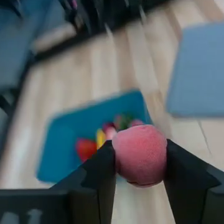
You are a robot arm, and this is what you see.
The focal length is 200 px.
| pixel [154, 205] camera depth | 0.274 metres |
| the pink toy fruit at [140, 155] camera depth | 0.089 metres |
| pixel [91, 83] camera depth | 0.501 metres |
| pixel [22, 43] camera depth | 3.379 metres |
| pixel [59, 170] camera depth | 0.356 metres |
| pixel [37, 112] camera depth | 0.534 metres |
